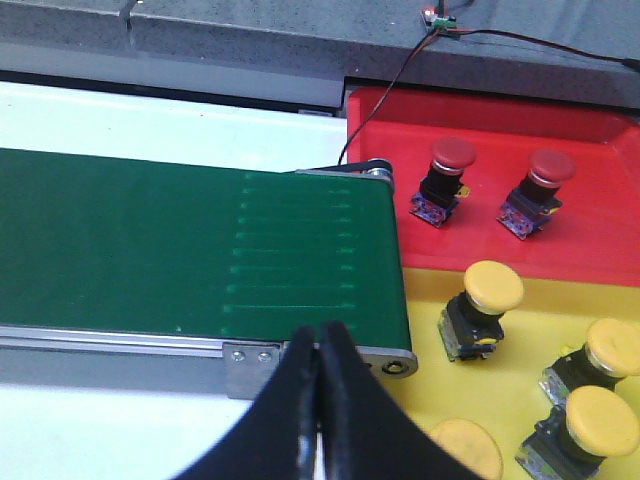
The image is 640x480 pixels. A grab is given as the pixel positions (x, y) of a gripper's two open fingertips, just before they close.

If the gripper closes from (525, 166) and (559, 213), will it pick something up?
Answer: Yes

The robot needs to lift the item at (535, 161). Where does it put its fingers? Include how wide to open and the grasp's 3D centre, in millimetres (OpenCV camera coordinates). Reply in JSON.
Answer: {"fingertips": [[506, 175], [573, 204]], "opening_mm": 58, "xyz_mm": [191, -33, 426]}

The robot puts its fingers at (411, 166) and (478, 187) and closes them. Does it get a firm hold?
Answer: Yes

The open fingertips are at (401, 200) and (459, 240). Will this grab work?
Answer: No

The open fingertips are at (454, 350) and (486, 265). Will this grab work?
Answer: Yes

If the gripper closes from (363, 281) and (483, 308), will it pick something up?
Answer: No

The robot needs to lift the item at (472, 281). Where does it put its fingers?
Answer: [[439, 287], [521, 334]]

